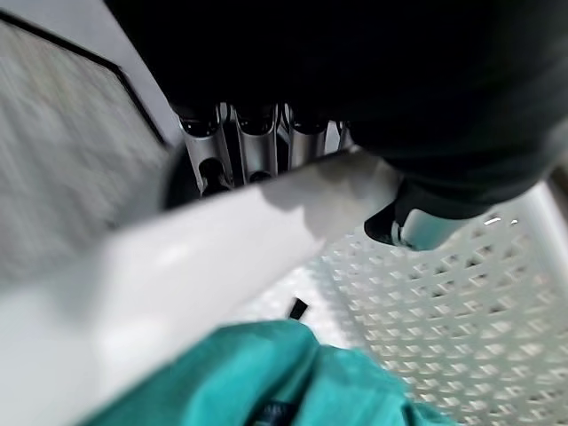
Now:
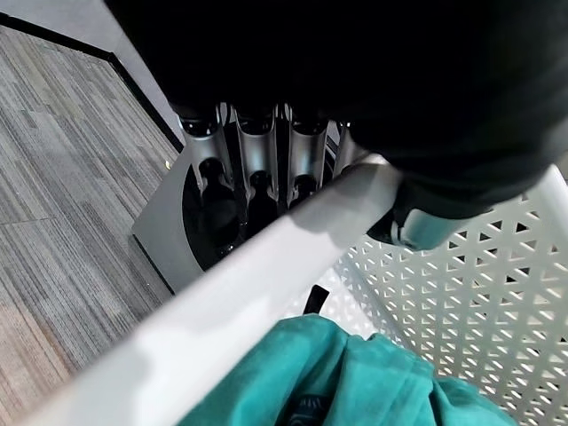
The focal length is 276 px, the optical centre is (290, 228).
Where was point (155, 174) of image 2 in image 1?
[144, 172]
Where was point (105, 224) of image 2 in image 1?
[84, 209]
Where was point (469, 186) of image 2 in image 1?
on the gripper
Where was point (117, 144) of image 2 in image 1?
[109, 142]
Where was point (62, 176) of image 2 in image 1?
[51, 160]
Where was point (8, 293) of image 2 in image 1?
out of view
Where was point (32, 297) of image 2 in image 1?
out of view
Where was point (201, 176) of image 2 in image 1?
on the gripper
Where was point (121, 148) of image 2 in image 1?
[112, 146]
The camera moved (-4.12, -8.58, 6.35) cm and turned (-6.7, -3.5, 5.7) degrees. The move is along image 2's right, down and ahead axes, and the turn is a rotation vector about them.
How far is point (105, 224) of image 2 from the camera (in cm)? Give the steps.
In image 1: (84, 209)
Lens distortion: small
Corrected for the turn = (84, 209) rotated by (6.7, 3.5, -5.7) degrees = (105, 197)
Disparity in y = 197 - 224 = -27 px
Pixels from centre = 197 - 228 = -31 px
Depth = (focal length * move down - pixels from centre * move ahead) / disparity = (276 * (-8.58) - (-31) * 6.35) / (-27) = (-2368.08 - (-196.85)) / (-27) = -2171.23 / (-27) = 80.4 cm
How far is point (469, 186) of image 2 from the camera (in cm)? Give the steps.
In image 1: it moves with the camera, so can't triangulate
Estimated depth ≈ 7.6 cm
